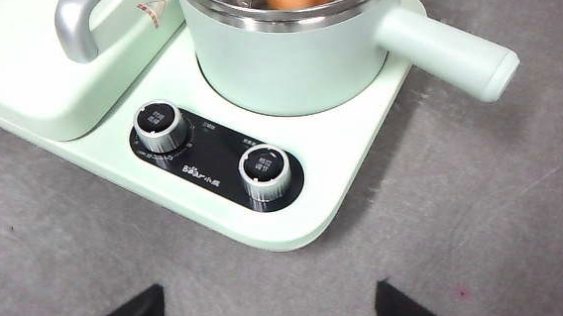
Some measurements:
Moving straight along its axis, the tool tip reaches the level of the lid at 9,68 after 23.7 centimeters.
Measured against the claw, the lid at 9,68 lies left.
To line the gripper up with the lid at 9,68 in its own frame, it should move 19.0 centimeters left and 3.6 centimeters up.
